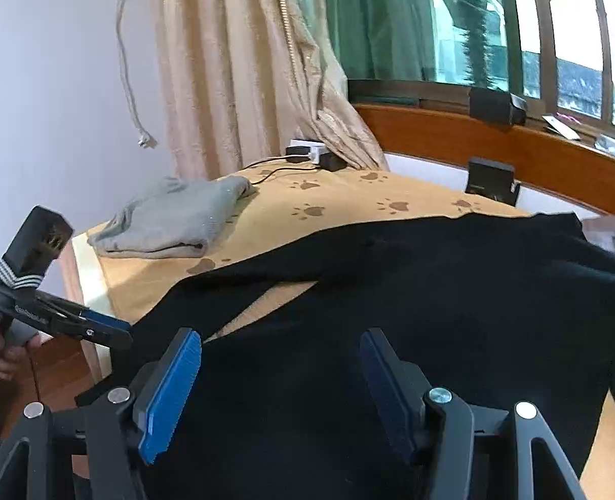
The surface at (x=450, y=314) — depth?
0.279 m
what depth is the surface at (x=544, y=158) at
0.451 m
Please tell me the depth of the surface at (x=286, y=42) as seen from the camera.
0.631 m
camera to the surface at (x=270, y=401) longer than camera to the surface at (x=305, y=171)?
no
